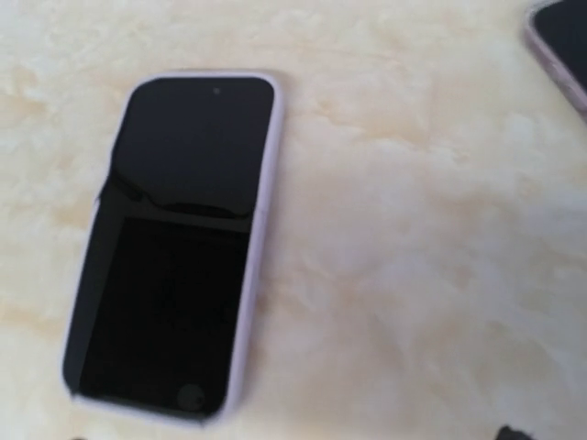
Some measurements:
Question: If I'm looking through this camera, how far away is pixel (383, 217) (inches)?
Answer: 7.3 inches

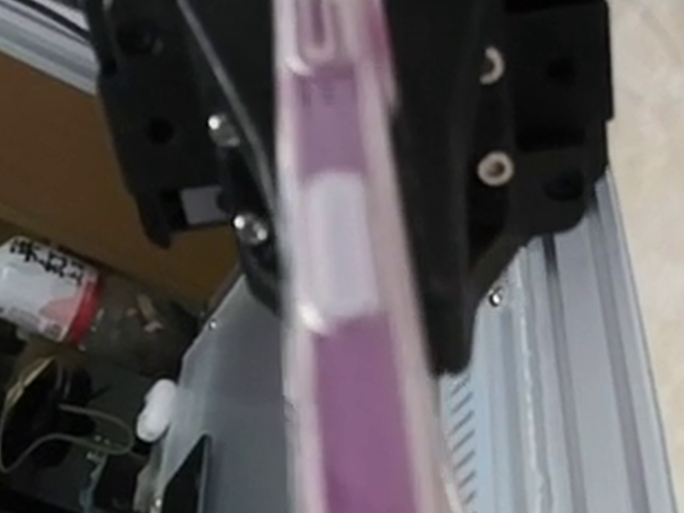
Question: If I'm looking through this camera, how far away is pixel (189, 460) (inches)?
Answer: 32.5 inches

